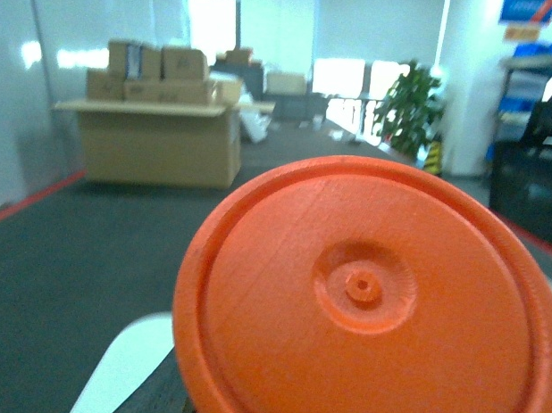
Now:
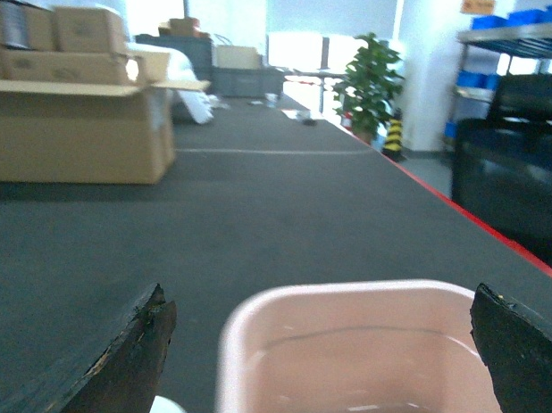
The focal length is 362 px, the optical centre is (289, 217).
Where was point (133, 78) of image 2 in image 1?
[215, 102]
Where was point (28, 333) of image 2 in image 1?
[161, 281]
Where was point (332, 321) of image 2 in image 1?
hidden
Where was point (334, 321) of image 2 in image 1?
hidden
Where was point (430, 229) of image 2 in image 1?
hidden
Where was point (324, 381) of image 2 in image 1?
hidden
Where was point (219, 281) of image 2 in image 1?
hidden
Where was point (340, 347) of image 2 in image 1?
hidden
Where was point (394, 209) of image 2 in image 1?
hidden
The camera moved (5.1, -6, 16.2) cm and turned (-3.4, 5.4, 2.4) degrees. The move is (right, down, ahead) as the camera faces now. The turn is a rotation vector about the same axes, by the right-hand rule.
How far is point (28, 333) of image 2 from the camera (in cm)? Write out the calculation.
Same point in image 1: (161, 281)
Lens distortion: small
Corrected for the turn = (161, 281) rotated by (3.4, -5.4, -2.4) degrees = (125, 267)
Parallax in x = 125 - 28 = 97 px
Pixels from centre = 125 - 289 = -164 px
Depth = (focal length · move right - pixels from centre · move ahead) / parallax = (362 · 5.1 - (-164) · 16.2) / 97 = (1846.2 - (-2656.8)) / 97 = 4503 / 97 = 46.4 cm
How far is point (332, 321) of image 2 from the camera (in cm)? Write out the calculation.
Same point in image 1: hidden, so can't triangulate
Depth ≈ 31.9 cm
